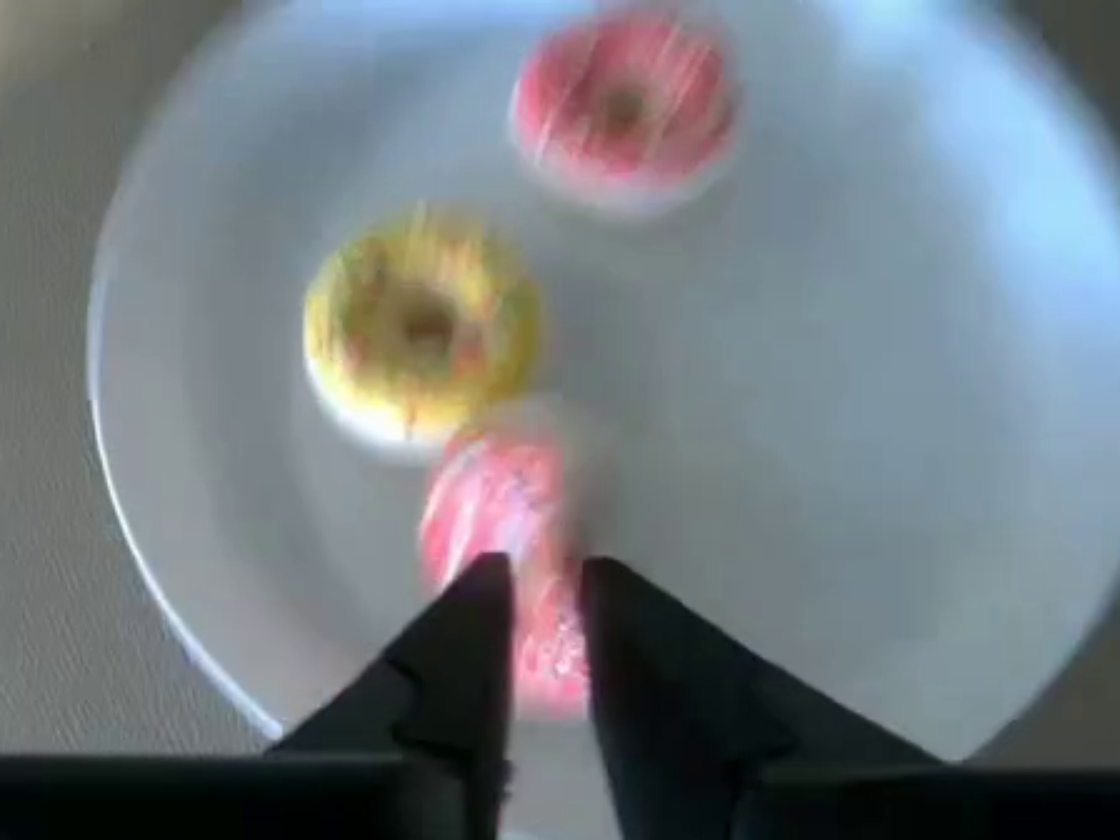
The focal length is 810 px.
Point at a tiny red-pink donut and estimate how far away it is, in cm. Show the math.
Pixel: (641, 51)
Edge pixels: (519, 80), (735, 106)
Span in pixels = √((735 - 519)² + (106 - 80)²) = 218 px
True span ≈ 4.7 cm
Depth = focal length · true span / span in pixels = 810 · 4.7 / 218 = 17.5 cm
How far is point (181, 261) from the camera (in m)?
0.167
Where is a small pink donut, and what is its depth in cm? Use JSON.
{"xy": [496, 496], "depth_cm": 14.4}
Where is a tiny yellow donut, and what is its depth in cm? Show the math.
Pixel: (423, 326)
Edge pixels: (318, 396), (518, 263)
Span in pixels = √((518 - 318)² + (396 - 263)²) = 240 px
True span ≈ 4.8 cm
Depth = focal length · true span / span in pixels = 810 · 4.8 / 240 = 16.2 cm
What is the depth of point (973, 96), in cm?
16.3
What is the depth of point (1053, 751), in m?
0.150
